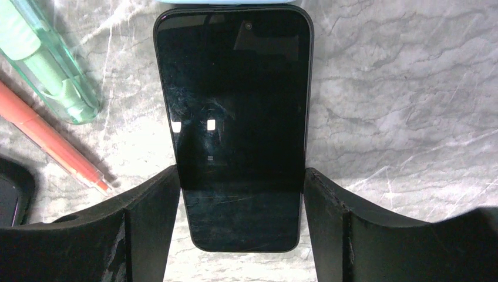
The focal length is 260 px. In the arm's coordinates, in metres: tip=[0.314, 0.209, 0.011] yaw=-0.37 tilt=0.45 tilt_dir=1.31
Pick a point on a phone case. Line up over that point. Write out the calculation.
Phone case: at (16, 177)
Where the gripper would land: (243, 171)
Error right in the picture ~ -0.131 m
Error up in the picture ~ -0.002 m
Picture right, in the arm's axes = (cos(yaw), sin(yaw)) = (cos(-0.37), sin(-0.37)) = (0.932, -0.362)
Picture up, in the arm's axes = (-sin(yaw), cos(yaw)) = (0.362, 0.932)
Move = error right * picture right + error up * picture up = -0.131 * (0.932, -0.362) + (-0.002) * (0.362, 0.932) = (-0.123, 0.046) m
New position = tip + move = (0.314, 0.209) + (-0.123, 0.046) = (0.191, 0.255) m
Length of the move = sqrt((-0.123)**2 + 0.046**2) = 0.131 m
Lined up before the move (within 0.02 m)? 0.131 >= 0.02, so no
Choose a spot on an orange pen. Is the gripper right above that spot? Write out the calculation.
Orange pen: at (17, 113)
Where the gripper would land: (243, 171)
Error right in the picture ~ -0.115 m
Error up in the picture ~ 0.038 m
Picture right, in the arm's axes = (cos(yaw), sin(yaw)) = (cos(-0.37), sin(-0.37)) = (0.932, -0.362)
Picture up, in the arm's axes = (-sin(yaw), cos(yaw)) = (0.362, 0.932)
Move = error right * picture right + error up * picture up = -0.115 * (0.932, -0.362) + 0.038 * (0.362, 0.932) = (-0.093, 0.077) m
New position = tip + move = (0.314, 0.209) + (-0.093, 0.077) = (0.221, 0.286) m
Length of the move = sqrt((-0.093)**2 + 0.077**2) = 0.121 m
Lined up (within 0.02 m)? 0.121 >= 0.02, so no
